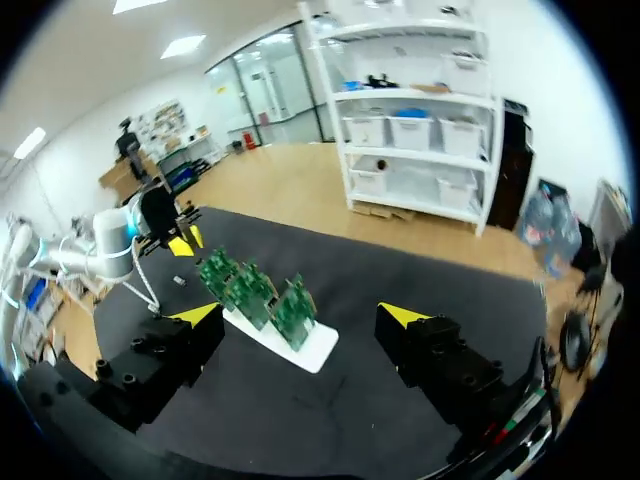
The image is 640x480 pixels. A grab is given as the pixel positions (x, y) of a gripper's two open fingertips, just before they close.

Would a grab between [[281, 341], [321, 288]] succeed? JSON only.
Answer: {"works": false, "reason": "slips"}

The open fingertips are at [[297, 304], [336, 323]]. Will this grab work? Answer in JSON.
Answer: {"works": false, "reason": "finger_hits_object"}

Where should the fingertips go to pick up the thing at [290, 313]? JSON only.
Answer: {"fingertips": [[267, 330], [309, 282]]}

